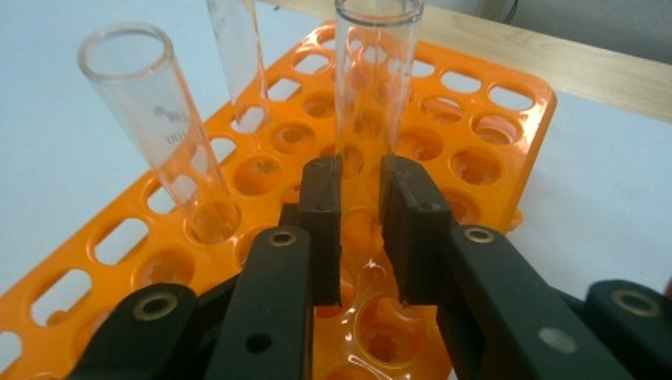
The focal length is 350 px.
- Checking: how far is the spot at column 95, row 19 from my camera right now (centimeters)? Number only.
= 29.3
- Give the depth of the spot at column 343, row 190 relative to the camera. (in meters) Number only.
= 0.080
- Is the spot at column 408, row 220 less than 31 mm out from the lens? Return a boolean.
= False
